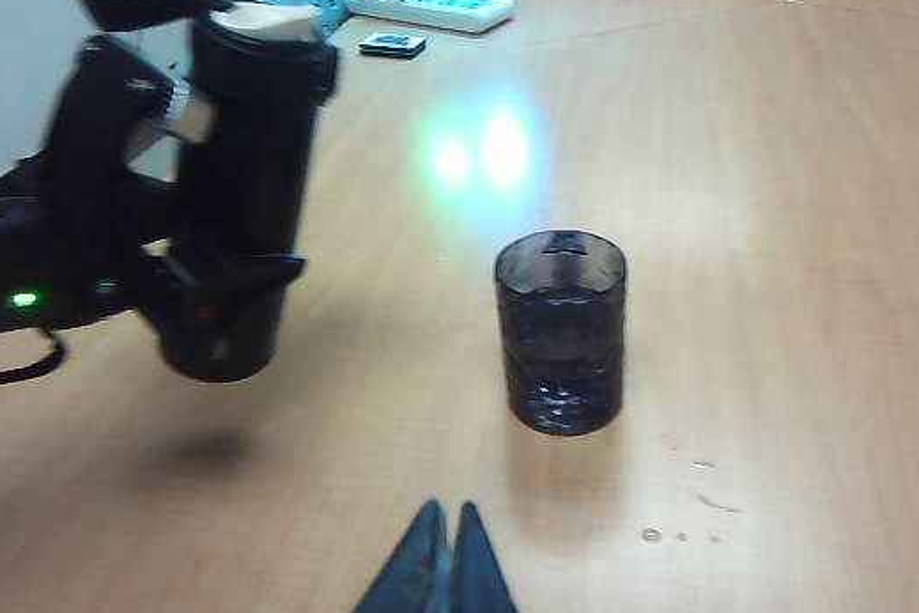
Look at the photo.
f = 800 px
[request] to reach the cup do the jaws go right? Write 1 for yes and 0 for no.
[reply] 1
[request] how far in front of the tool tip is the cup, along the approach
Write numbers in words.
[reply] twenty-eight centimetres
